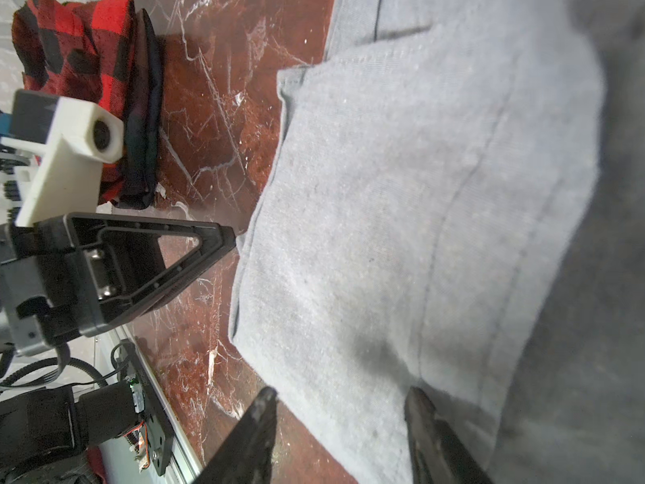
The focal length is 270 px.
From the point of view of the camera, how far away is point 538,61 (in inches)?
2.59

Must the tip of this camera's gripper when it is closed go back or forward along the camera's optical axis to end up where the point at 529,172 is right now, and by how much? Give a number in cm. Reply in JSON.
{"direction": "back", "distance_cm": 2.6}

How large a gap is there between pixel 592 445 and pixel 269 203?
150mm

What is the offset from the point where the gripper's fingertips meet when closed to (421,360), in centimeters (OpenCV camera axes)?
(3.2, -1.0, 0.3)

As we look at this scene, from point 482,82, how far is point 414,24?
40 millimetres

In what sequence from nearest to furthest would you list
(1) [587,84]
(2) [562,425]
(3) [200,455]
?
(1) [587,84]
(2) [562,425]
(3) [200,455]

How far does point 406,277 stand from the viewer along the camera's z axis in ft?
0.318

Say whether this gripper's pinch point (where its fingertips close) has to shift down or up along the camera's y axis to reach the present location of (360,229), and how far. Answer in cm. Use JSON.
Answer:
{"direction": "up", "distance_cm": 5.6}

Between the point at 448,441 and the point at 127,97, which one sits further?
the point at 127,97

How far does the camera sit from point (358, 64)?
0.108m

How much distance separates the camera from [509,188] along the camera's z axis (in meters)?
0.071

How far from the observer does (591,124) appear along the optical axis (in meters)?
0.061

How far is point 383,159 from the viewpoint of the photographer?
3.88 inches

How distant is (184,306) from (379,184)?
288 millimetres

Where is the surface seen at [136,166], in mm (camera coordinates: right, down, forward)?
(-220, -85, 338)

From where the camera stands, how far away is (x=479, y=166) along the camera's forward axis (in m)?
0.075

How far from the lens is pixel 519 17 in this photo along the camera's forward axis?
0.224 ft

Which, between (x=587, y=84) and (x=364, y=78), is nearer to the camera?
(x=587, y=84)

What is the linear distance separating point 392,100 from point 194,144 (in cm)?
24.5

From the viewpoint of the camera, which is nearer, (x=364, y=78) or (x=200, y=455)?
(x=364, y=78)

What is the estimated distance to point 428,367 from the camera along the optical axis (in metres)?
0.096

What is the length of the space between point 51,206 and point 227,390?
0.608 feet

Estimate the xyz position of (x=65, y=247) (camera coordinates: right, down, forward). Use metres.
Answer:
(-0.142, 0.003, 0.160)

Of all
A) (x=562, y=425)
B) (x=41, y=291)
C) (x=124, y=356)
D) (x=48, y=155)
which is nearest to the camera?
(x=562, y=425)

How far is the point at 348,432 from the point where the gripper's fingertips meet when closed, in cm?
3.7

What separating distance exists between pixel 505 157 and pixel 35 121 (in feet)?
0.837

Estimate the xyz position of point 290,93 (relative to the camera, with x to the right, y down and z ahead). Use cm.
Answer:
(-1.5, -6.8, 13.4)
